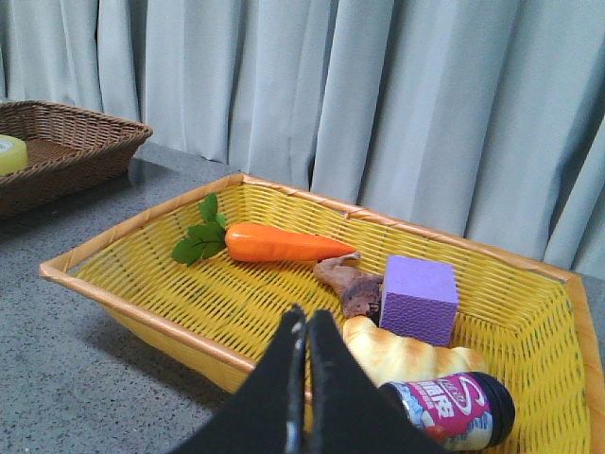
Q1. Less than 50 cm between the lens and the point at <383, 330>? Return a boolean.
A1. True

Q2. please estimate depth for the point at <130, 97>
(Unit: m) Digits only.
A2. 0.81

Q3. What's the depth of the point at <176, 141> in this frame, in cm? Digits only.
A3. 82

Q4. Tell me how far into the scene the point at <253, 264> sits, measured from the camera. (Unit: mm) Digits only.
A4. 499

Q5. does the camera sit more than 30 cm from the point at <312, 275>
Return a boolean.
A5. True

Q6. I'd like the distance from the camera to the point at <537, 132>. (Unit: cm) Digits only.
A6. 59

